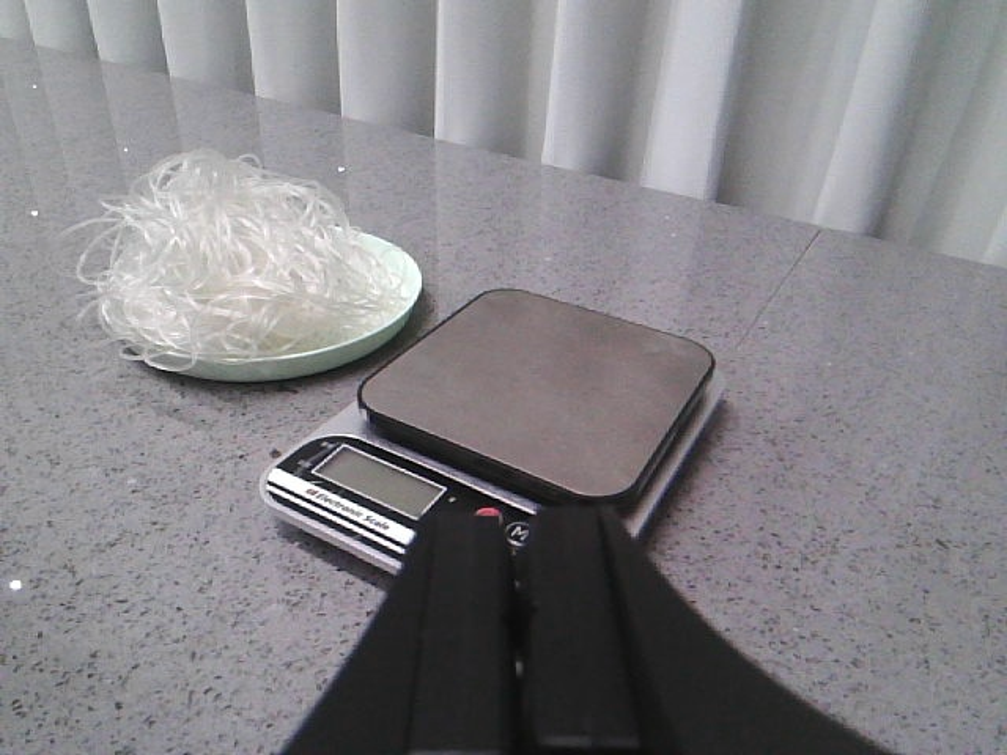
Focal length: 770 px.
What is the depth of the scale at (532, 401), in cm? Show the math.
Real size ≈ 21.7 cm
Edge pixels: (286, 454), (722, 390)
Size in the image = √((722 - 286)² + (454 - 390)²) = 441 px
Depth = focal length × real size / size in the image = 770 × 21.7 / 441 = 37.9 cm
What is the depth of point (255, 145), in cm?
77.0
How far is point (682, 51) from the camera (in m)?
0.68
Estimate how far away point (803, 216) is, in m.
0.69
